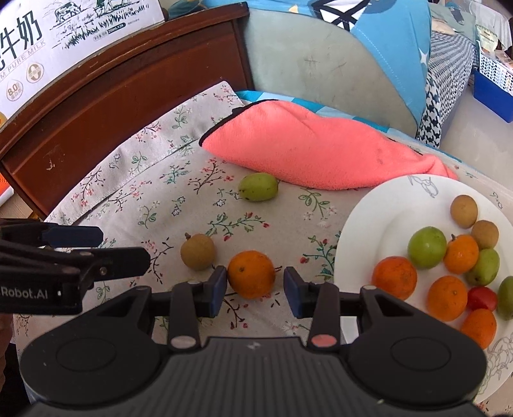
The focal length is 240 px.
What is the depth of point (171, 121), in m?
0.322
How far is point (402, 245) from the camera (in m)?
0.161
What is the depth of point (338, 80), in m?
0.293
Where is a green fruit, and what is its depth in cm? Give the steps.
Location: (258, 186)
Edge pixels: (238, 187), (278, 187)
Apparent span = 278 - 238 = 40 px
Real span ~ 3.7 cm
Distance = focal length * real span / apparent span = 240 * 3.7 / 40 = 22.2 cm
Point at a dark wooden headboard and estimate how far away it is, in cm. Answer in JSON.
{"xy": [128, 96], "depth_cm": 28.0}
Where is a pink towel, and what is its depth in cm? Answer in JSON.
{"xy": [320, 153], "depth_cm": 22.0}
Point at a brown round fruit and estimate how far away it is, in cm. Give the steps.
Location: (197, 255)
Edge pixels: (197, 271), (198, 233)
Apparent span = sqrt((198 - 197)**2 + (271 - 233)**2) = 38 px
Real span ~ 3.0 cm
Distance = focal length * real span / apparent span = 240 * 3.0 / 38 = 18.9 cm
